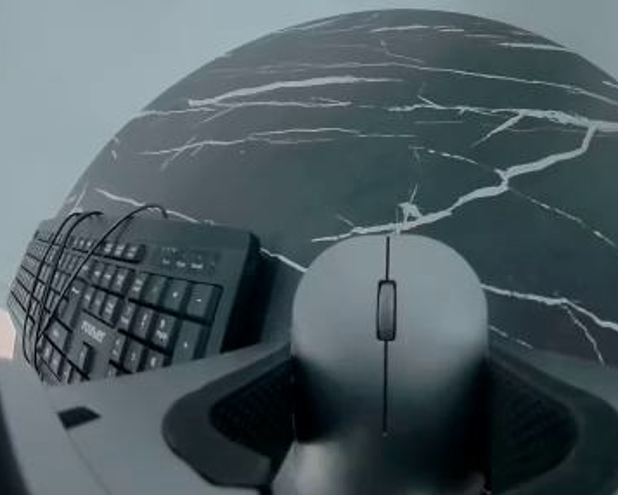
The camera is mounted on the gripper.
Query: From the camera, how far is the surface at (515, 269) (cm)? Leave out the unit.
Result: 10.8
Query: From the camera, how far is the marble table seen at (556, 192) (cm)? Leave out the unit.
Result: 11.0
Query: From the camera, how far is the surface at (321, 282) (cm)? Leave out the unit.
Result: 8.1
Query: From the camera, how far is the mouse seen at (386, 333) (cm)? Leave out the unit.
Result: 6.9
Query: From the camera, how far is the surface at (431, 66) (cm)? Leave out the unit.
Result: 20.4
